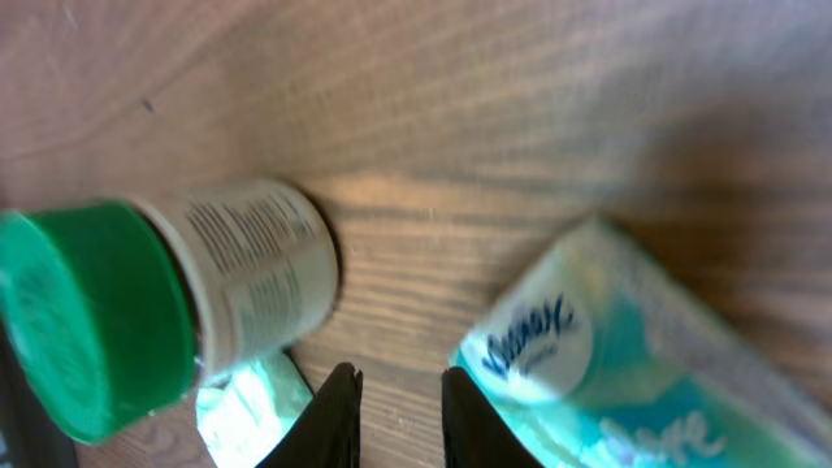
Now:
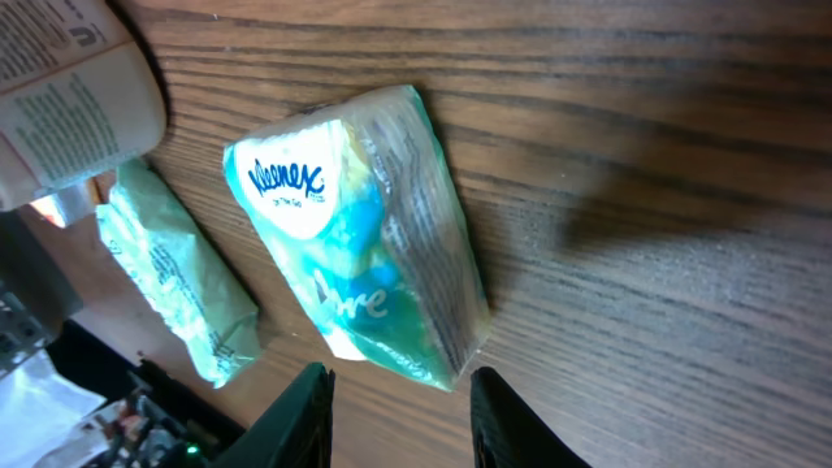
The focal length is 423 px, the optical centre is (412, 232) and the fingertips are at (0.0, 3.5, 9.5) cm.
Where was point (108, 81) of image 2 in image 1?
[309, 267]
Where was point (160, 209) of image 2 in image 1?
[292, 395]
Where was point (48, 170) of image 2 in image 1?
[244, 352]
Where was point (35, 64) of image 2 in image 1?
[266, 252]
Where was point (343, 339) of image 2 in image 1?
out of view
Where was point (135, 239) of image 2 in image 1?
[258, 430]
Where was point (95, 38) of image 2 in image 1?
[306, 231]
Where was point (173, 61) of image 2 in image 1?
[361, 251]
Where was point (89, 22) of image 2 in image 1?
[302, 218]
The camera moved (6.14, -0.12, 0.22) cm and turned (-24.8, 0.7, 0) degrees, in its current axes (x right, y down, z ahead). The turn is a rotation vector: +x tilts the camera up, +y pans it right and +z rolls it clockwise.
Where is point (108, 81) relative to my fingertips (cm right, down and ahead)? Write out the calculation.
Match in image 1: (309, 267)
Lens distortion: small
Corrected for the turn = (309, 267) rotated by (24.8, -0.7, 0) degrees = (297, 77)
Shift in x = 297 − 108 = 189 px
Pixels from centre = 297 − 412 = -115 px
Depth = (focal length × move right − pixels from centre × move ahead) / shift = (423 × 6.14 − (-115) × 0.22) / 189 = (2597.22 − (-25.3)) / 189 = 2622.52 / 189 = 13.9 cm
Right of the camera = (x − centre x) × depth / focal length = (108 − 412) × 13.9 / 423 = -10.0 cm
Down from the camera = (y − centre y) × depth / focal length = (81 − 232) × 13.9 / 423 = -5.0 cm
Offset = (right, down, depth) − fingertips = (-10.0, -5.0, 13.9) − (0.0, 3.5, 9.5) = (-10.0, -8.5, 4.4) cm
Is that point where the fingertips would close? no
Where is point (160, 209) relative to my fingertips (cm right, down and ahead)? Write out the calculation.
Match in image 1: (292, 395)
Lens distortion: small
Corrected for the turn = (292, 395) rotated by (24.8, -0.7, 0) degrees = (294, 205)
Shift in x = 294 − 160 = 134 px
Pixels from centre = 294 − 412 = -118 px
Depth = (focal length × move right − pixels from centre × move ahead) / shift = (423 × 6.14 − (-118) × 0.22) / 134 = (2597.22 − (-25.96)) / 134 = 2623.18 / 134 = 19.6 cm
Right of the camera = (x − centre x) × depth / focal length = (160 − 412) × 19.6 / 423 = -11.7 cm
Down from the camera = (y − centre y) × depth / focal length = (209 − 232) × 19.6 / 423 = -1.1 cm
Offset = (right, down, depth) − fingertips = (-11.7, -1.1, 19.6) − (0.0, 3.5, 9.5) = (-11.7, -4.6, 10.1) cm
Is that point where the fingertips would close? no
